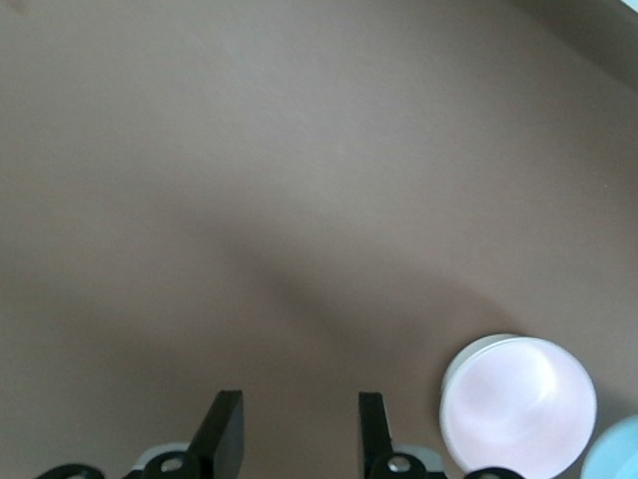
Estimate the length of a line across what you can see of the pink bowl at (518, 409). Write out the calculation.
True size ~ 12.5 cm
Edge pixels: (443, 392), (595, 422)
Size in the image = sqrt((595 - 443)**2 + (422 - 392)**2) = 155 px
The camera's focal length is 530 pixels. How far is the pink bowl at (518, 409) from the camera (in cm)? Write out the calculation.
Depth = focal length * true size / size in the image = 530 * 12.5 / 155 = 42.7 cm
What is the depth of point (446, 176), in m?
0.432
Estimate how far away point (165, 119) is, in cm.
41.8
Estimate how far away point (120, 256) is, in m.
0.427
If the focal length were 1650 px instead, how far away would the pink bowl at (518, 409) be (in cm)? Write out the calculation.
Depth = focal length * true size / size in the image = 1650 * 12.5 / 155 = 133.1 cm
